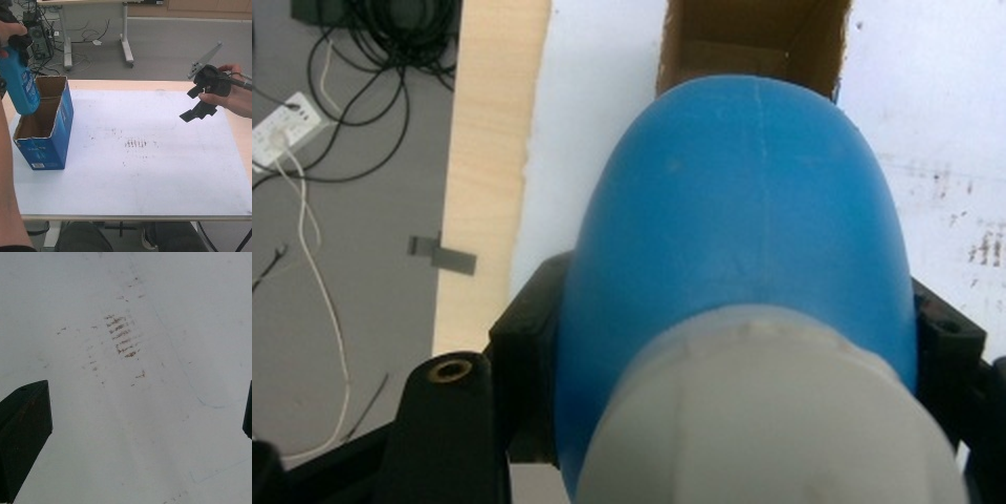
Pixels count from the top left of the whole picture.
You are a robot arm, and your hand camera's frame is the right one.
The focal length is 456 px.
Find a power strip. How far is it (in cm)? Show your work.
Position in the image: (274, 131)
Edges: (268, 116), (295, 148)
Size in the image = √((295 − 268)² + (148 − 116)²) = 42 px
Real size ≈ 9.9 cm
Distance from the camera = focal length × real size / size in the image = 456 × 9.9 / 42 = 107.5 cm
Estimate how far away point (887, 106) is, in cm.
40.4
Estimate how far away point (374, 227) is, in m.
1.146
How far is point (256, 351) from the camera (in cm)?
119.6
